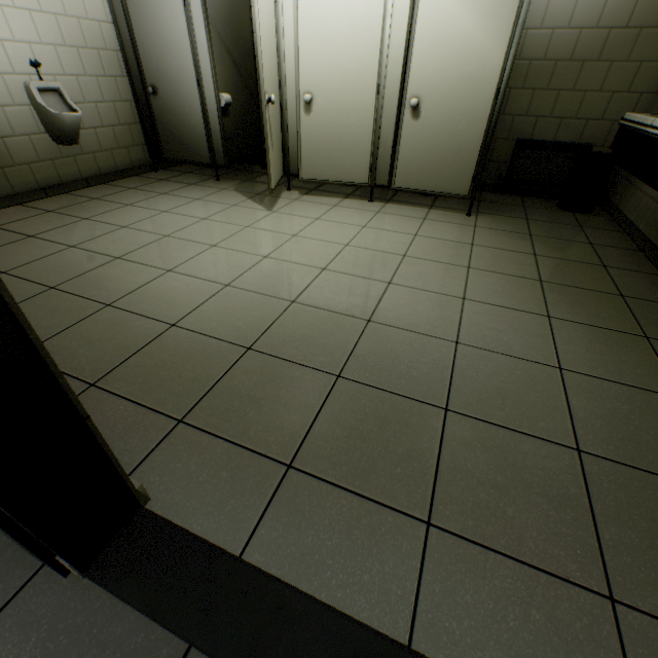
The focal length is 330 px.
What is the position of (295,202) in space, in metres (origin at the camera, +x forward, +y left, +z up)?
(3.80, 0.39, 1.47)

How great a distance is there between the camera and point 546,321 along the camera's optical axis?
1.99 meters

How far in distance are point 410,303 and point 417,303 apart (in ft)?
0.15

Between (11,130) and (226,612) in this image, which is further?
(11,130)

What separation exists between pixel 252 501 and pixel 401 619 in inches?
21.1

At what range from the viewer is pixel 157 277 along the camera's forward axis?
2301 millimetres

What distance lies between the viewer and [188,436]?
1.29 metres

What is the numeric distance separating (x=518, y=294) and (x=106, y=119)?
503cm

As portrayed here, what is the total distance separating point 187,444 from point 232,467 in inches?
8.4

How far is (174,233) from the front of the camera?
2939 mm

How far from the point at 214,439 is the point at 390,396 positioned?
29.9 inches

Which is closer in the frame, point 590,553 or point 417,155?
point 590,553

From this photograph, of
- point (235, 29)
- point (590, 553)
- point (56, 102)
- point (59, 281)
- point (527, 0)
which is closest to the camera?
point (590, 553)

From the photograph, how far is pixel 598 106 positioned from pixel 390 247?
119 inches

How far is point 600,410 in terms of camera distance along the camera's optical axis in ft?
4.74

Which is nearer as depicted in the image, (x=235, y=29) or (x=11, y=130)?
(x=11, y=130)

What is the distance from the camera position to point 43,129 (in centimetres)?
351

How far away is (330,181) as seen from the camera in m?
3.82

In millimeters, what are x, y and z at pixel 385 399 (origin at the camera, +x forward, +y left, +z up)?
(1465, -249, -314)

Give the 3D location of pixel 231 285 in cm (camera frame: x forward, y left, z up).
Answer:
(224, 66, 30)

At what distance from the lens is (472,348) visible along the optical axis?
5.80 ft

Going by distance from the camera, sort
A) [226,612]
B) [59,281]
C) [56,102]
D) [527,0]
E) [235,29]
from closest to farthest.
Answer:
[226,612] → [59,281] → [527,0] → [56,102] → [235,29]

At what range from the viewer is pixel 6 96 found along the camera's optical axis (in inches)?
125
